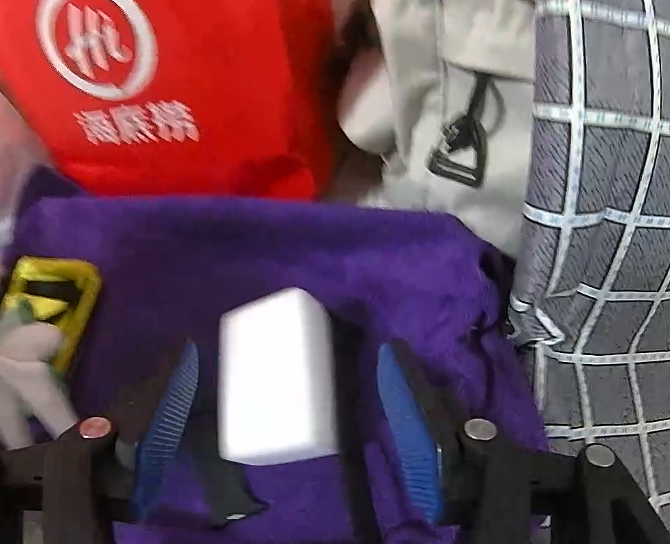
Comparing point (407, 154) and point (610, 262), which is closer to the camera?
point (610, 262)

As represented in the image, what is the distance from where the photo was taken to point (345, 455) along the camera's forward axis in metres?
0.187

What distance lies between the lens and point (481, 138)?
0.212 meters

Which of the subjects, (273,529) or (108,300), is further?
(108,300)

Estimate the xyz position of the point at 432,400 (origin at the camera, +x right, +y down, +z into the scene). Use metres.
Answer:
(0.021, 0.028, 0.088)

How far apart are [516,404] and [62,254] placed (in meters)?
0.320

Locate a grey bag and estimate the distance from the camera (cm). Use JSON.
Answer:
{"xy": [444, 72], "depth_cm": 20.6}

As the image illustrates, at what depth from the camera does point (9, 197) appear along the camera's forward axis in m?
0.288

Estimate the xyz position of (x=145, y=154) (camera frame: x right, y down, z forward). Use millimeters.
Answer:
(-129, -80, 262)

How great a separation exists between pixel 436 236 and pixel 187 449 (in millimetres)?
178

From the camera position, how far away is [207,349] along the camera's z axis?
24.1cm

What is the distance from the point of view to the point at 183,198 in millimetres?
272

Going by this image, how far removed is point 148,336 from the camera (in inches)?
9.78

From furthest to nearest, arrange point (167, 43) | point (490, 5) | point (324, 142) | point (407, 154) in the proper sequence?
point (324, 142), point (407, 154), point (167, 43), point (490, 5)

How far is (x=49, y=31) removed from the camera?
0.605ft

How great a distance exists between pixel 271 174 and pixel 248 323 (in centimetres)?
10.2

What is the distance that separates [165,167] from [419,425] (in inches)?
9.89

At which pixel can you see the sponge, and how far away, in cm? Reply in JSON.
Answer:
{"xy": [279, 376], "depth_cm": 18.8}

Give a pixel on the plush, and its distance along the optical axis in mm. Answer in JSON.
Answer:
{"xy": [2, 376], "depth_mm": 175}

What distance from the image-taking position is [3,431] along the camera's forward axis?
182 mm
